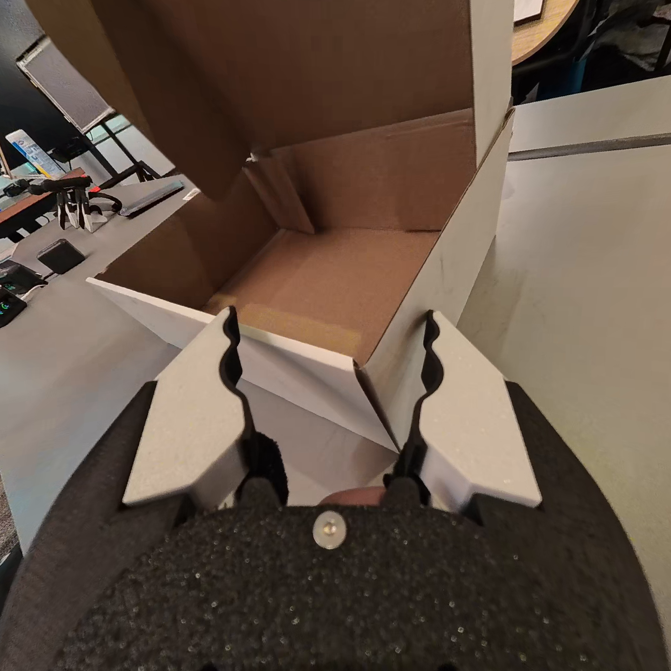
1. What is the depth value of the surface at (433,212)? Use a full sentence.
As far as I can tell, the surface at (433,212) is 28.0 centimeters from the camera.
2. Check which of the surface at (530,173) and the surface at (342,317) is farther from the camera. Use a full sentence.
Between the surface at (530,173) and the surface at (342,317), the one lying at greater depth is the surface at (530,173).
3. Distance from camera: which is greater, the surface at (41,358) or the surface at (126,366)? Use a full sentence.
Measured from the camera, the farther of the surface at (41,358) and the surface at (126,366) is the surface at (41,358).
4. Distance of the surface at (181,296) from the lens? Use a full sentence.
In camera coordinates, the surface at (181,296) has a depth of 34.6 centimeters.
